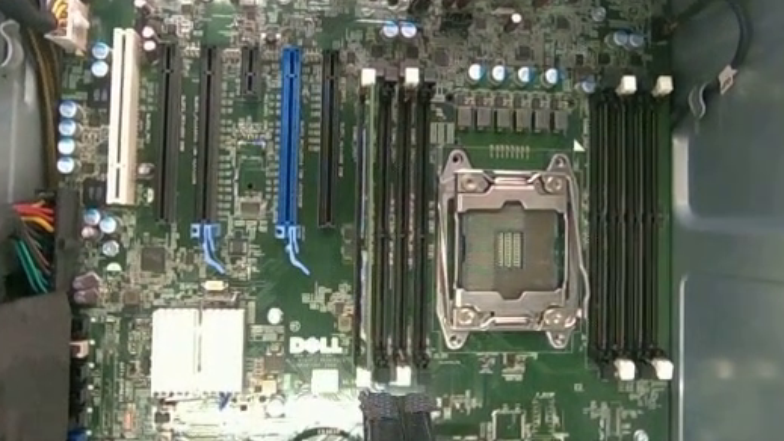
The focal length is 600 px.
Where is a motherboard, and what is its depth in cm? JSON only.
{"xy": [343, 180], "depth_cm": 30.9}
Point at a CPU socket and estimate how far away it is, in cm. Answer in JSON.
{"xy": [511, 251], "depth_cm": 31.3}
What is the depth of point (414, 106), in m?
0.311
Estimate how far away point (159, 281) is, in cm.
30.0
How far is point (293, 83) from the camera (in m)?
0.303
